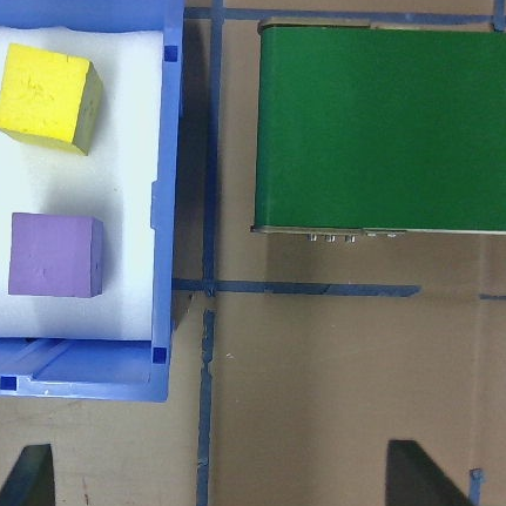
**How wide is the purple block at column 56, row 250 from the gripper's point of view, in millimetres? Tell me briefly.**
The purple block at column 56, row 250 measures 66 millimetres across.

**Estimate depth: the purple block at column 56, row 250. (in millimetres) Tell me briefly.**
The distance from the camera to the purple block at column 56, row 250 is 386 millimetres.

